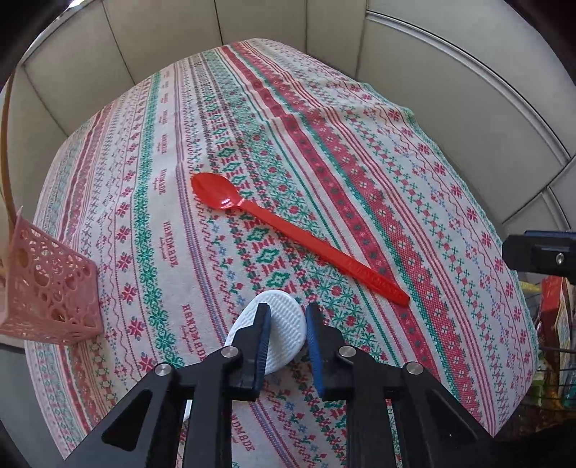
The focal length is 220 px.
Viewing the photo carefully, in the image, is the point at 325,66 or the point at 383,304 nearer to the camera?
the point at 383,304

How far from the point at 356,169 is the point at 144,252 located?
0.19 meters

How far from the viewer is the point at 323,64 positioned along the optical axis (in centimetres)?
26.5

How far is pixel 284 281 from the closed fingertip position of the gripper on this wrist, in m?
0.02

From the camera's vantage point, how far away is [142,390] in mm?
51

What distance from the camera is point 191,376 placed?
0.214ft

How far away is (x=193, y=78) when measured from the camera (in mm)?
268

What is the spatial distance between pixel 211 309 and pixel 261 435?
0.307ft

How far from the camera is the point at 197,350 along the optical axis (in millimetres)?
128

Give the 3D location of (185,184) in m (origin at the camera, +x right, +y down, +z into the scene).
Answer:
(-0.091, -0.060, 0.173)

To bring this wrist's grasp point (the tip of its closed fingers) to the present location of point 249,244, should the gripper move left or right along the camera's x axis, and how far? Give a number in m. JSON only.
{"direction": "left", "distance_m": 0.027}

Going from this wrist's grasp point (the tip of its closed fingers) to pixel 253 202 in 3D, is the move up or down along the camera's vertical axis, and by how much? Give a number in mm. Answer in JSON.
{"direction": "up", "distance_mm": 71}

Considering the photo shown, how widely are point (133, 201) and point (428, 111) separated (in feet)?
2.43

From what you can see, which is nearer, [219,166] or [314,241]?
[314,241]

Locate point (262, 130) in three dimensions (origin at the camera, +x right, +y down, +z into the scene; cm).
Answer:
(-2.6, -11.8, 18.9)

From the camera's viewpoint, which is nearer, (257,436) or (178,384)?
(178,384)

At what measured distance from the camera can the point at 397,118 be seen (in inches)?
7.91

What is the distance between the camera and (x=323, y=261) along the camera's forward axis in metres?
0.15

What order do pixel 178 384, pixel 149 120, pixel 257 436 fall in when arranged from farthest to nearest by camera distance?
pixel 149 120 → pixel 257 436 → pixel 178 384

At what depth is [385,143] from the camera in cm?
18.8

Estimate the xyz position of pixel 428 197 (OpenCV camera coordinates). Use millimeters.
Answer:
(124, -50, 166)

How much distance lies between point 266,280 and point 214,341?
53 mm

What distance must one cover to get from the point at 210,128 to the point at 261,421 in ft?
0.89

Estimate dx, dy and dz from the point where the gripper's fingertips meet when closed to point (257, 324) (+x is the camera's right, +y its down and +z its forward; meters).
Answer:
(-0.014, -0.002, -0.034)

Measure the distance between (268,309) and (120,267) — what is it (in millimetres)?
138

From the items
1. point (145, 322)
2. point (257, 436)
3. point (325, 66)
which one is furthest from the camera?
point (325, 66)

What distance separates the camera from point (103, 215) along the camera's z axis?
0.548 ft
